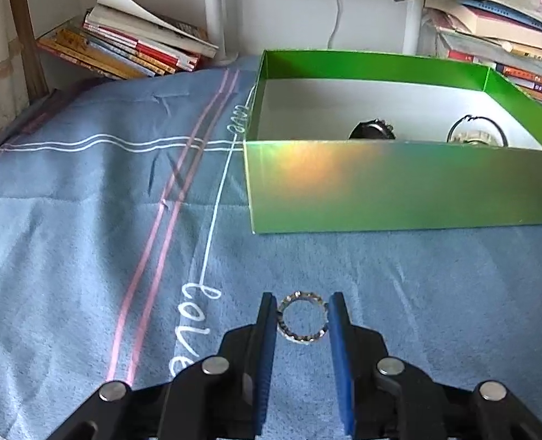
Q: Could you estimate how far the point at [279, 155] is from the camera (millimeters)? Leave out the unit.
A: 188
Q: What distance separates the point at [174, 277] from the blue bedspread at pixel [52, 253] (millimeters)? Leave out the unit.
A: 116
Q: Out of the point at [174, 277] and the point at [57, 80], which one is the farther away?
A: point at [57, 80]
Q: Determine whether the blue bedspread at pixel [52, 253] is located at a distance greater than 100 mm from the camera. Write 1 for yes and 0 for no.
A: 1
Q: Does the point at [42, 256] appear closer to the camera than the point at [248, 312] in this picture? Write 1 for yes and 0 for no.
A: 0
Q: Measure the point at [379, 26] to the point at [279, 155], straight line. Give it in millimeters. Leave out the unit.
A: 532
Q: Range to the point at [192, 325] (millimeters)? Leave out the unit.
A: 184
